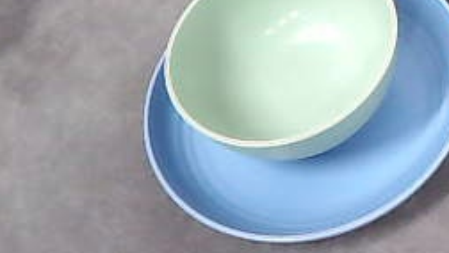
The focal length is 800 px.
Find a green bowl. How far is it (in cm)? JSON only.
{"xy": [280, 52], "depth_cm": 49.6}
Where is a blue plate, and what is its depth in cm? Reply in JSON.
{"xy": [252, 198], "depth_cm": 45.6}
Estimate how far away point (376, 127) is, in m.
0.462
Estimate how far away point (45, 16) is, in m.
0.579
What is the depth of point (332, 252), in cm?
43.6
